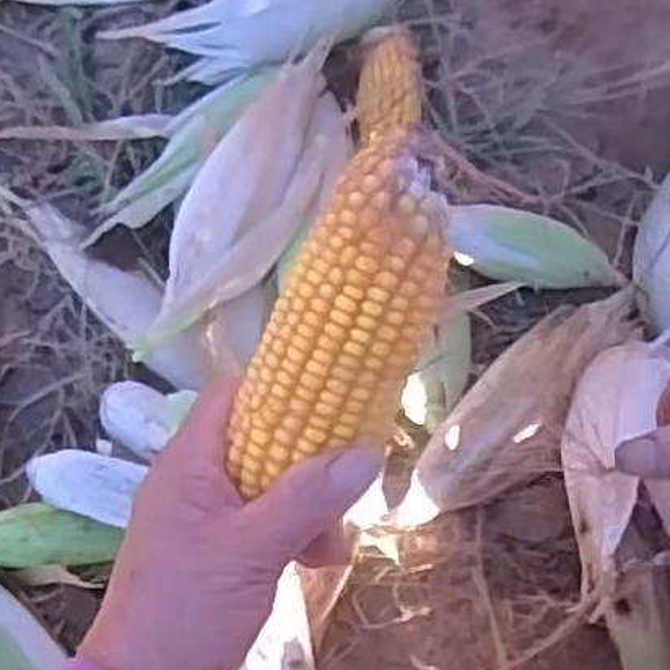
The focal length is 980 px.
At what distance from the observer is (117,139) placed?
2.699ft

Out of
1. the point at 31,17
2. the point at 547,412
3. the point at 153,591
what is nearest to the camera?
the point at 153,591

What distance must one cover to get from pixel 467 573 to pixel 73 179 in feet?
1.504

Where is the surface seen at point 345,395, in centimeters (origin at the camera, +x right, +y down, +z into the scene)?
(0.3, 2.0, 32.0)

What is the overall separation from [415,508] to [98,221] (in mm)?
336

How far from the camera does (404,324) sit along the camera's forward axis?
319 mm

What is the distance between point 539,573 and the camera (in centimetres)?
74.8

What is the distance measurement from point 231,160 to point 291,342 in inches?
18.57

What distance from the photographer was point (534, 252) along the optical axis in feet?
2.662

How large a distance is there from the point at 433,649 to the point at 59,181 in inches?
19.50

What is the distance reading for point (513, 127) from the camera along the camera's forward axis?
33.51 inches

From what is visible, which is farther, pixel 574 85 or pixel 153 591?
pixel 574 85

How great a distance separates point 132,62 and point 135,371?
258mm

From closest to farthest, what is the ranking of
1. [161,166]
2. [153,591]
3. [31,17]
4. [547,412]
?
[153,591] < [547,412] < [161,166] < [31,17]

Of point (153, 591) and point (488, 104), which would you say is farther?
point (488, 104)

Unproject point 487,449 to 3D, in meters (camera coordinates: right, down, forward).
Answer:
(0.113, 0.086, 0.729)

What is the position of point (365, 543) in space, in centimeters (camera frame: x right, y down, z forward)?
(2.3, 16.1, 74.0)

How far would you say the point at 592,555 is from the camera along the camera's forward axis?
24.88 inches

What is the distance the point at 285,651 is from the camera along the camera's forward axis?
27.31 inches

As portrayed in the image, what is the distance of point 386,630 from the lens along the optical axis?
29.08 inches

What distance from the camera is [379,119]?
85.1 centimetres

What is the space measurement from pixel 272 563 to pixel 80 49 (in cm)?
65.5
